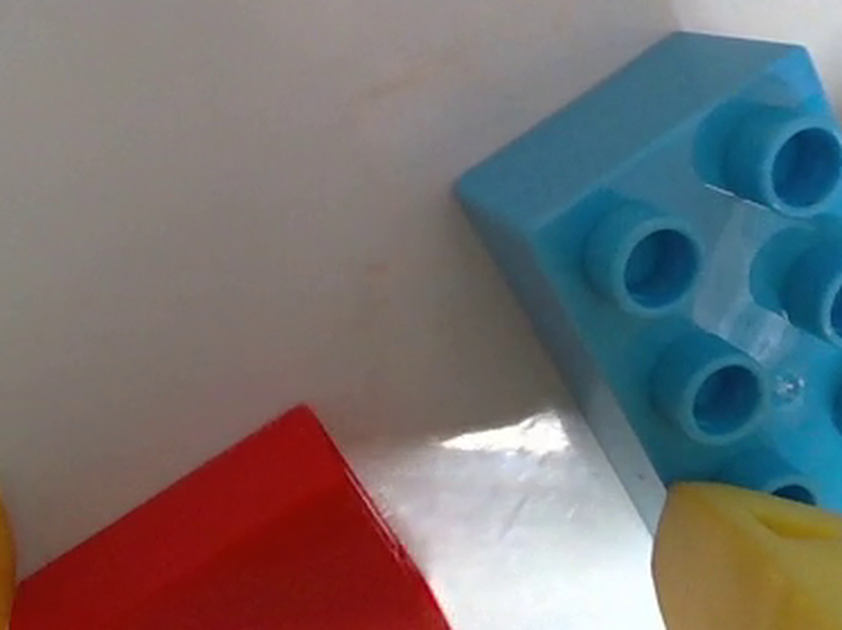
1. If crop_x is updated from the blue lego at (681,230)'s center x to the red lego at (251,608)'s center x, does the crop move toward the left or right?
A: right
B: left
B
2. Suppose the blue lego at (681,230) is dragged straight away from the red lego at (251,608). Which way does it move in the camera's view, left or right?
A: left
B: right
B
